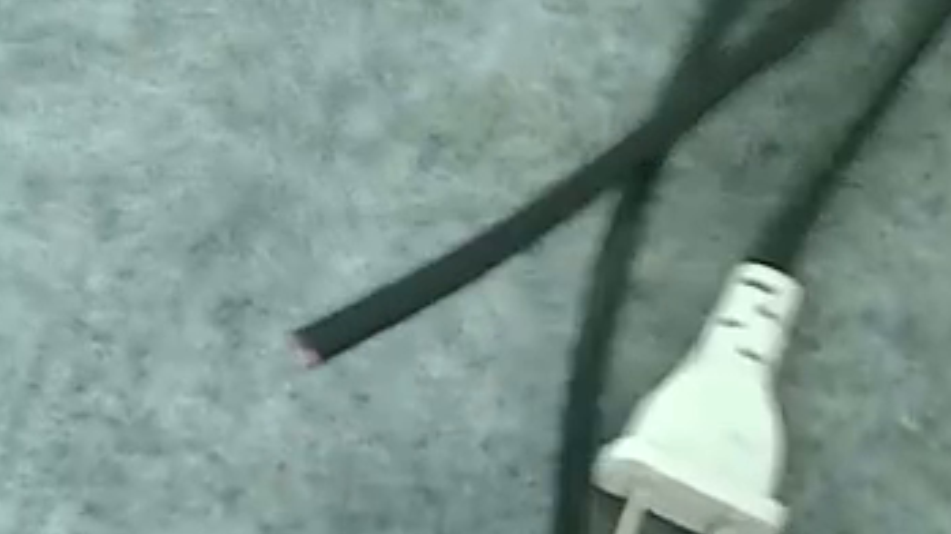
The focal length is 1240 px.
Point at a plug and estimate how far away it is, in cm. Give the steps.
Position in the image: (696, 461)
Opposite edges: (631, 420), (783, 429)
Apparent size = sqrt((783 - 631)^2 + (429 - 420)^2) = 152 px
True size ≈ 1.8 cm
Depth = focal length * true size / apparent size = 1240 * 1.8 / 152 = 14.7 cm
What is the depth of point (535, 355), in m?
0.153
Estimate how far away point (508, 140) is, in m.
0.157
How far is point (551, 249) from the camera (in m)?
0.154
